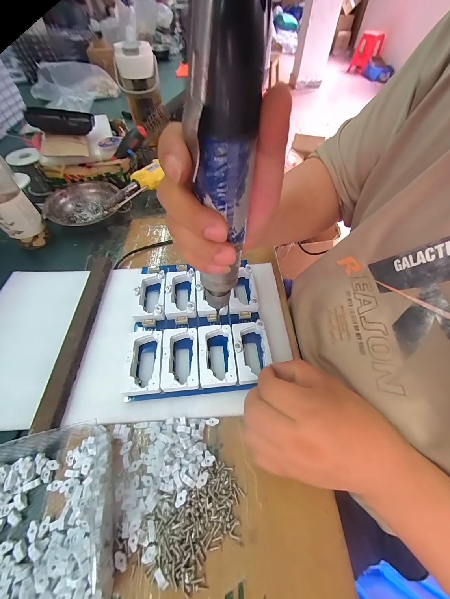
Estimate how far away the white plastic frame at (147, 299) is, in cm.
30.1
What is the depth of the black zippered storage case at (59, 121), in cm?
43.1
